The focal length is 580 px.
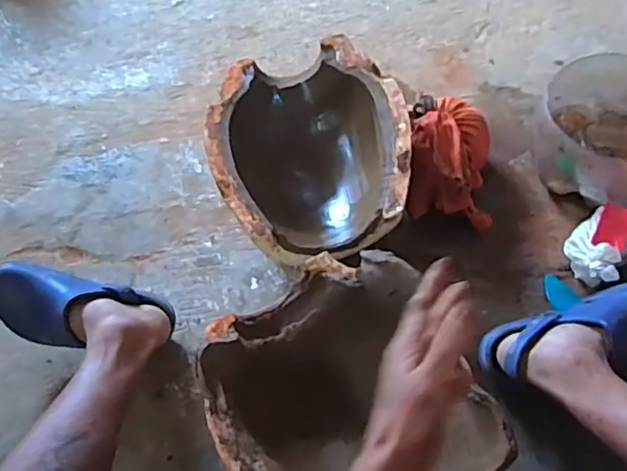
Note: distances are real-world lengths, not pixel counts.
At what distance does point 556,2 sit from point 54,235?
1.078m

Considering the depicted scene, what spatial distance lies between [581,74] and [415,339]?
804mm

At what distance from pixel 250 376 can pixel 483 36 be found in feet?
2.814

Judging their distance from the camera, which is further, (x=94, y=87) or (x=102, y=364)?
(x=94, y=87)

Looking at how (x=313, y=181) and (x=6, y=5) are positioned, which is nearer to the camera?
(x=313, y=181)

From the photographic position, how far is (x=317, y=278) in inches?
29.05

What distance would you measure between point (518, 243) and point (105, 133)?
2.472 ft

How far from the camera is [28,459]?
538mm

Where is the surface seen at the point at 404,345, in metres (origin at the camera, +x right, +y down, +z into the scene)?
(0.071, 0.088, 0.450)

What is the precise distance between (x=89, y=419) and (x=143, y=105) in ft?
2.297

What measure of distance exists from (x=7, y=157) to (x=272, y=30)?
579 mm

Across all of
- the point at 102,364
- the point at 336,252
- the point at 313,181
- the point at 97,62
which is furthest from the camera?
the point at 97,62

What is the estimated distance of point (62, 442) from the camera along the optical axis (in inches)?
22.20

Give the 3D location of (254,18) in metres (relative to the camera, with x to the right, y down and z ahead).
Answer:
(-0.126, -0.442, 1.266)

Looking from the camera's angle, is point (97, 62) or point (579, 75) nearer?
point (579, 75)

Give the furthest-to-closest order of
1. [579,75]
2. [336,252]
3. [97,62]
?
[97,62] → [579,75] → [336,252]

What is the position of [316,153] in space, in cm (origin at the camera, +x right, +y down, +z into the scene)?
(0.2, -13.0, 97.8)

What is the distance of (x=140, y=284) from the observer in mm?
920

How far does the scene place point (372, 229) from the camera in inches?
33.34

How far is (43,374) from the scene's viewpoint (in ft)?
2.659

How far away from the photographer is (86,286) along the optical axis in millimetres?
803

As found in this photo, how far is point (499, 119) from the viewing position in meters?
1.074

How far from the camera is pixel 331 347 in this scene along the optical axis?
74.9 centimetres
